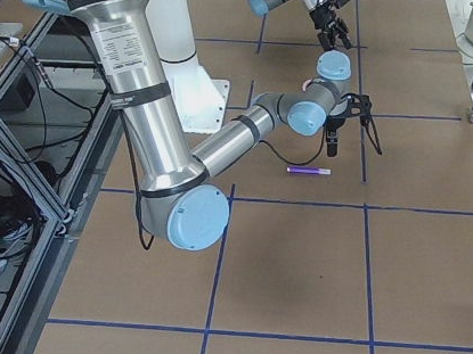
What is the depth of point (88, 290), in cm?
108.6
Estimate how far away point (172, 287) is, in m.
1.090
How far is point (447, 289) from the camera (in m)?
1.090
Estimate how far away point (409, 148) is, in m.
1.377
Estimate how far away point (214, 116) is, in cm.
143.5
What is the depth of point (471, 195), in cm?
126.7
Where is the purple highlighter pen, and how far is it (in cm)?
(317, 171), 131.1 cm
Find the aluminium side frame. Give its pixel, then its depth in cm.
(13, 161), 174.9 cm
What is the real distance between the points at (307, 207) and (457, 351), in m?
0.543
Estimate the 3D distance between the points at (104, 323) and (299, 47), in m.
1.255
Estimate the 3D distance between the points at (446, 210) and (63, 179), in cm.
192.5
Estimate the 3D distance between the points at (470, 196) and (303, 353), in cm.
69.4
